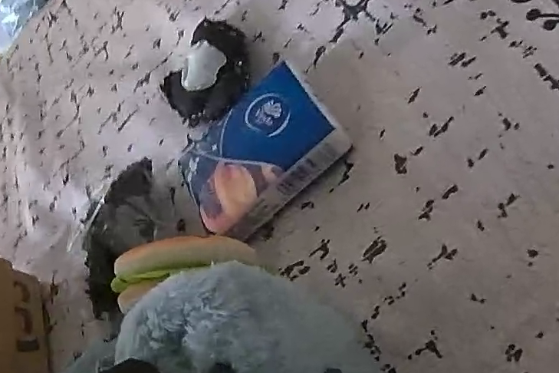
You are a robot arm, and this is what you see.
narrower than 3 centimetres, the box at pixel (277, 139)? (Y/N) N
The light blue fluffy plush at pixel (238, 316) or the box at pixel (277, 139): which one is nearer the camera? The light blue fluffy plush
